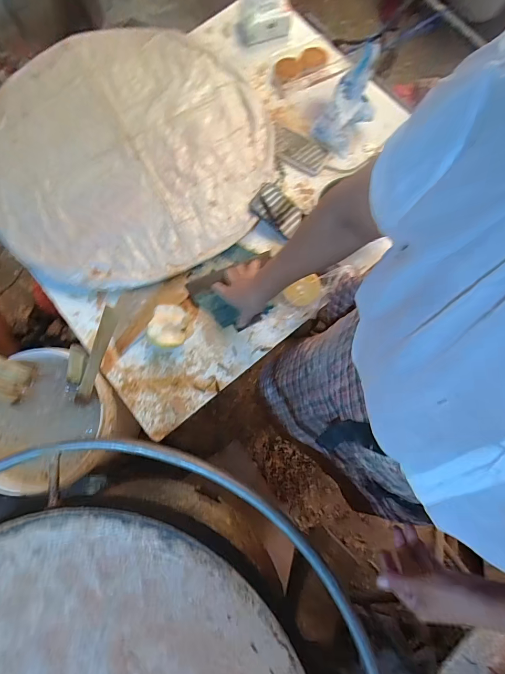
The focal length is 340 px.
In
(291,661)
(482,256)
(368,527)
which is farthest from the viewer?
(368,527)

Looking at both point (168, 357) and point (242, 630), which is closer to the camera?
point (242, 630)

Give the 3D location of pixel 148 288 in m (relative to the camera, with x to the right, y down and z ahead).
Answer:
(-0.228, -0.106, 0.743)

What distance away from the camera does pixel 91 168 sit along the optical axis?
77.3cm

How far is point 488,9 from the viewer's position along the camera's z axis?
1.603 m

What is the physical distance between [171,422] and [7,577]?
1.053ft

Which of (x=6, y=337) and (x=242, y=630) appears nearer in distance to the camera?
(x=242, y=630)

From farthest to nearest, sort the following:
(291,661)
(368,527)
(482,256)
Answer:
(368,527), (291,661), (482,256)

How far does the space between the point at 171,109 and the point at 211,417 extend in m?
0.848

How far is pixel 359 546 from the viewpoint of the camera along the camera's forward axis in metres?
1.241

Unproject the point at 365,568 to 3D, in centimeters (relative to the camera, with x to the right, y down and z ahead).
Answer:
(39.5, 81.6, 122.2)

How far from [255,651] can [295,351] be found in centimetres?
47.7

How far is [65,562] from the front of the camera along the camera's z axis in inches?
18.11

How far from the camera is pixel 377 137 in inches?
32.52

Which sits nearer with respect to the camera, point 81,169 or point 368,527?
point 81,169

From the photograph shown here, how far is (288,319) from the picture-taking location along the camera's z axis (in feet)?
2.368

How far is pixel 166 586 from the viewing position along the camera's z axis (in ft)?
1.491

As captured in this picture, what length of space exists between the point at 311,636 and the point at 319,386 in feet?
3.003

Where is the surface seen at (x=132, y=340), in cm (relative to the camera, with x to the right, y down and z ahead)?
(-26.0, 0.7, 73.4)

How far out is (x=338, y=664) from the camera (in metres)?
1.154

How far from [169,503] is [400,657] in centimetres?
103.2

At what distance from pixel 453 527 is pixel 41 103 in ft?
3.616

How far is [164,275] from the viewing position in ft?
2.420
